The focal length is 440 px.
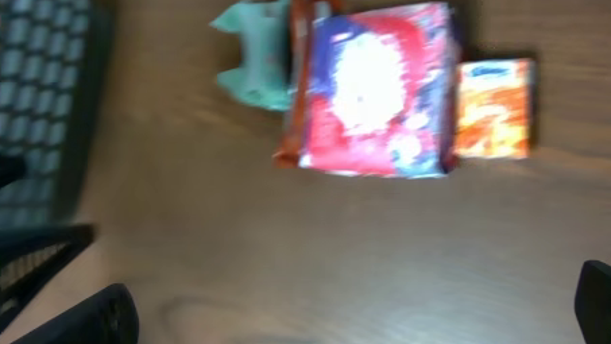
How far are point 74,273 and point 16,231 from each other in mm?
391

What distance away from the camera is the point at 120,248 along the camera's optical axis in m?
0.566

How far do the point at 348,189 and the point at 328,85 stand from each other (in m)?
0.102

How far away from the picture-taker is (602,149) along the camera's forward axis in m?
0.297

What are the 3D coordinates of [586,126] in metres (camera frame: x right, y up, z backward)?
(0.206, 0.033, -0.303)

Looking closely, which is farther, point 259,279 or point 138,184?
point 138,184

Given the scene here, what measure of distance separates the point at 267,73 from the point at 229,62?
3.83 inches

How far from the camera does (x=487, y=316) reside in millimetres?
332

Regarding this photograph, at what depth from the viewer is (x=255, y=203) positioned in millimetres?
460

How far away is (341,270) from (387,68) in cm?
18.7

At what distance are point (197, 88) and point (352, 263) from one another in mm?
275

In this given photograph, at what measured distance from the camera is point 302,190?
0.431 m

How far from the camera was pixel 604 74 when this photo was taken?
0.298 meters

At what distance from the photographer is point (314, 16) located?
1.320 feet

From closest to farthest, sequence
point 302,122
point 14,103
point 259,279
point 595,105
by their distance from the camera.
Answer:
point 595,105 → point 302,122 → point 259,279 → point 14,103

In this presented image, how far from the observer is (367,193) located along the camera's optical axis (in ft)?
1.292

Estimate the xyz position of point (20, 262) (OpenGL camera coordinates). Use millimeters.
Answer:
(-160, -51, -264)

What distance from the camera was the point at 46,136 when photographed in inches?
22.09

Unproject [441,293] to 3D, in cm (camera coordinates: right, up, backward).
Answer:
(11.1, -9.8, -35.2)

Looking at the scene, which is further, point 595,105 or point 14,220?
point 14,220

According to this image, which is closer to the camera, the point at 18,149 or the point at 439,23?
the point at 439,23

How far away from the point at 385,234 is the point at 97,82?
44.8cm

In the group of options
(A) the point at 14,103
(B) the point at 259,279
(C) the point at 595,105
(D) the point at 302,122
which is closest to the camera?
(C) the point at 595,105
